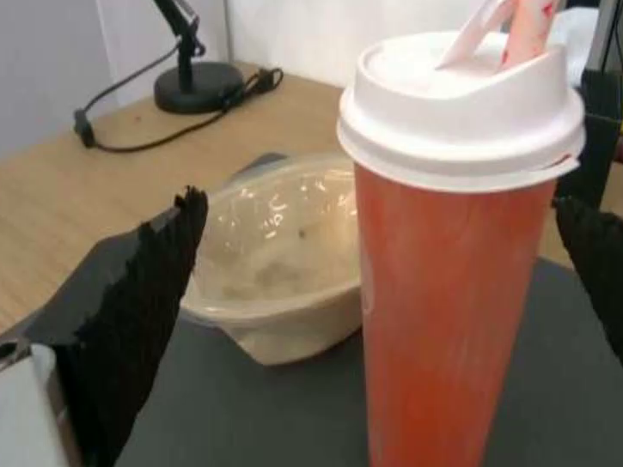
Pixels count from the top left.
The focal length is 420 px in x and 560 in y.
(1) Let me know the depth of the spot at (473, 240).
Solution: 129mm
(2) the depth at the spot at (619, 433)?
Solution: 266mm
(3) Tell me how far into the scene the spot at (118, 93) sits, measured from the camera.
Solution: 1102mm
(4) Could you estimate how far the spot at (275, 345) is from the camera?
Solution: 289mm
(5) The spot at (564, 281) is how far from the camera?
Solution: 367mm
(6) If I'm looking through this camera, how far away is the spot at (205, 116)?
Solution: 654mm
